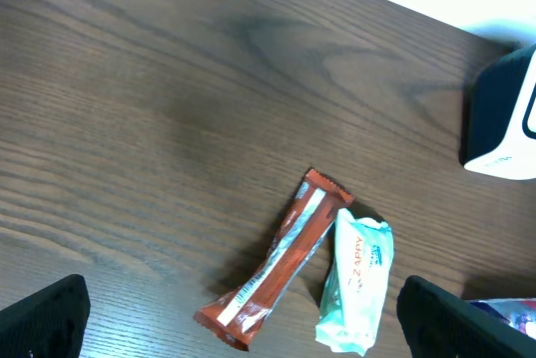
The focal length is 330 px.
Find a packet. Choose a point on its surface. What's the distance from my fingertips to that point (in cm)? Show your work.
Where the fingertips would meet: at (239, 293), depth ~ 9.5 cm
Packet: at (233, 317), depth ~ 25.3 cm
Ahead = object depth - fingertip depth = 25.3 - 9.5 = 15.8 cm
Right of the fingertips ~ -0.7 cm
Down from the fingertips ~ 7.5 cm
Total distance = sqrt(ahead**2 + right**2 + down**2) = sqrt(15.8**2 + (-0.7)**2 + 7.5**2) = 17.5 cm
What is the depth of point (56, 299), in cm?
8.0
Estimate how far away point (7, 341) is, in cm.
6.5
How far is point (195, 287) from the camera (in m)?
0.287
